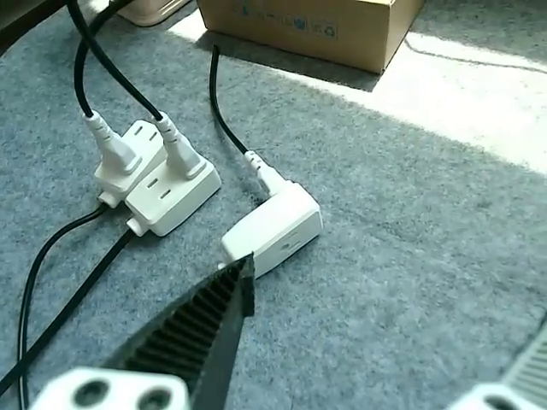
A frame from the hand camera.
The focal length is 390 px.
Question: Measure the straight-line distance from the brown cardboard box at <308, 25> to pixel <444, 174>. No need to be exact. Reply in plain English.
Answer: About 13 cm.

Question: For this image, determine the depth of the brown cardboard box at <308, 25>. No need to be exact. Reply in plain English.
Answer: 25 cm from the camera.

Question: Could you estimate how far pixel <332, 357> is from the camera? No need to be exact. Reply in plain English.
Answer: 17 cm.

Question: Work out how far pixel <294, 191> is from the camera's viewpoint. No need to be exact. Reply in plain English.
Answer: Around 19 cm.

Question: I want the one farther from the camera, pixel <517, 347> or pixel <532, 39>. Reply in plain English.
Answer: It would be pixel <532, 39>.

Question: In this picture, how far from the camera is pixel <232, 197>? No need to be exact. Reply in plain English.
Answer: The camera is 22 cm from pixel <232, 197>.

